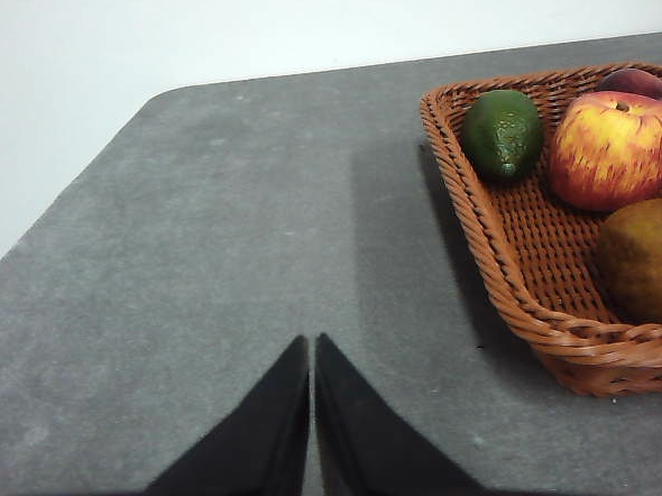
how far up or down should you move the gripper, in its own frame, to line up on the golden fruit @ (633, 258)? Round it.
The gripper should go 3 centimetres down.
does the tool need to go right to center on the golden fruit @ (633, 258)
yes
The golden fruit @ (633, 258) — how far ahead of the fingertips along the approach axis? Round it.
11 centimetres more.
